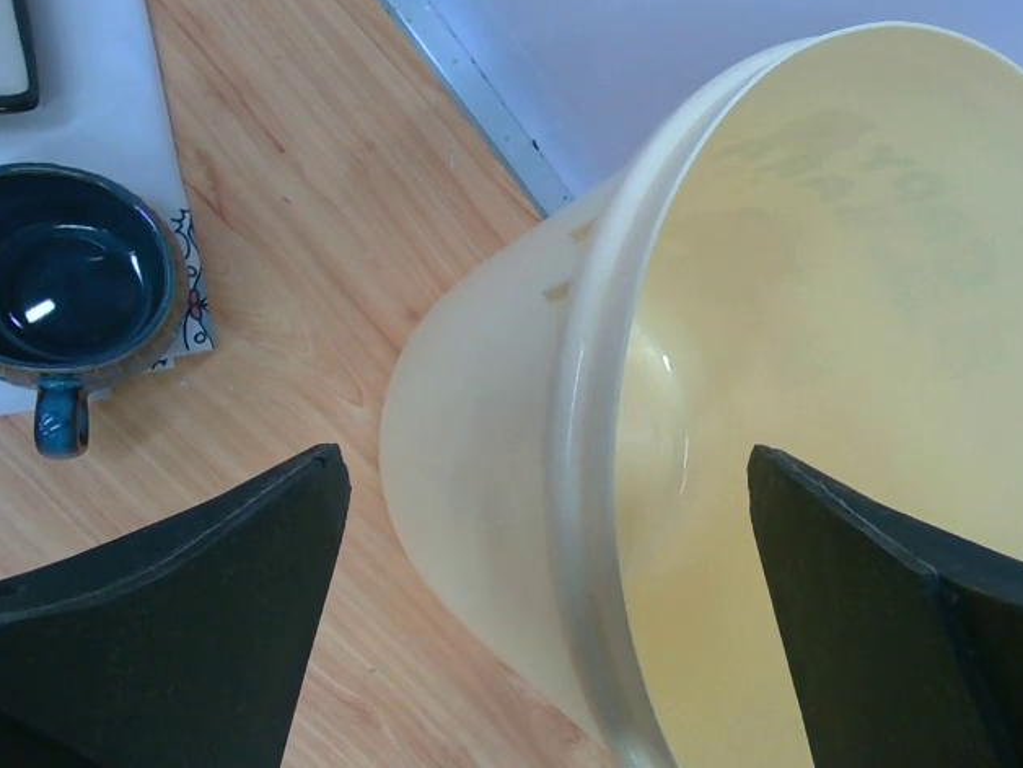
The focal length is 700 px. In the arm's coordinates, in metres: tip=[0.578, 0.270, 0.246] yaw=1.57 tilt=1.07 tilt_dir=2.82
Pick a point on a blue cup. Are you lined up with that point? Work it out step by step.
Blue cup: pixel (43, 261)
Going straight down, the gripper lands at: (321, 454)
Offset right in the image ≈ -0.114 m
Offset up in the image ≈ 0.077 m
Image right, in the arm's axes = (cos(yaw), sin(yaw)) = (cos(1.57), sin(1.57)) = (0.001, 1.000)
Image up, in the arm's axes = (-sin(yaw), cos(yaw)) = (-1.000, 0.001)
Move = offset right × image right + offset up × image up = -0.114 × (0.001, 1.000) + 0.077 × (-1.000, 0.001) = (-0.077, -0.114) m
Target = tip + move = (0.578, 0.270) + (-0.077, -0.114) = (0.501, 0.156) m
Distance to move = √((-0.077)² + (-0.114)²) = 0.138 m
Lined up (within 0.02 m)? 0.138 ≥ 0.02, so no
